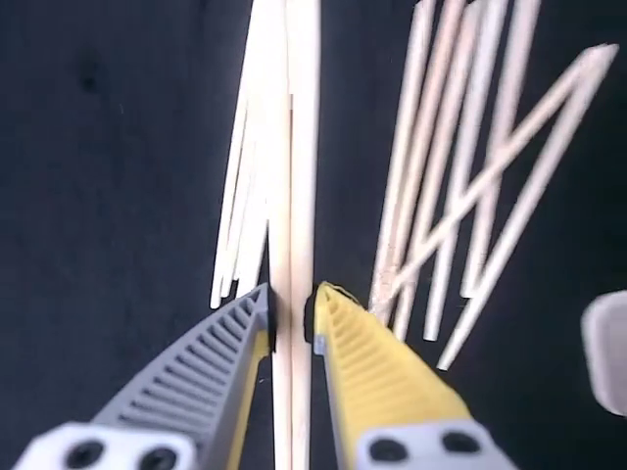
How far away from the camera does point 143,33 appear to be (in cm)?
25.1

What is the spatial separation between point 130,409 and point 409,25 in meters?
0.226

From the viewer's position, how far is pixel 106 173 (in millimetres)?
266

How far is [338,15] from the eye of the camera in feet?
0.780

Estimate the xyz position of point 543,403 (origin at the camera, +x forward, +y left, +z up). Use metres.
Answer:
(0.262, -0.141, -0.103)

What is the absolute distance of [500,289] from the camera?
25.3 centimetres

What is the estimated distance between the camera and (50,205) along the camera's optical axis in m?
0.272

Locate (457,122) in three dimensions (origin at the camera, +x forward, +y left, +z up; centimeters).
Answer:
(23.9, -8.2, 5.7)

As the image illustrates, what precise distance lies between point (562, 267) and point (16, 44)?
0.336 m

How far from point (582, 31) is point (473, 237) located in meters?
0.118

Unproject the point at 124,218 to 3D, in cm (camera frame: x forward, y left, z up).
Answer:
(27.0, 10.7, 0.6)

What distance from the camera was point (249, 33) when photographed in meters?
0.246

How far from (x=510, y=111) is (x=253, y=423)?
0.236 metres

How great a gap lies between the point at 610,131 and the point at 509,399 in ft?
0.522

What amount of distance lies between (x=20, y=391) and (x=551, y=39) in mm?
381

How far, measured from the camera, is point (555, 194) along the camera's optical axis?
243 millimetres

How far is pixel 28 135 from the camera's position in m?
0.266

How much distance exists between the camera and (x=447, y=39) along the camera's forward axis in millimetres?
233
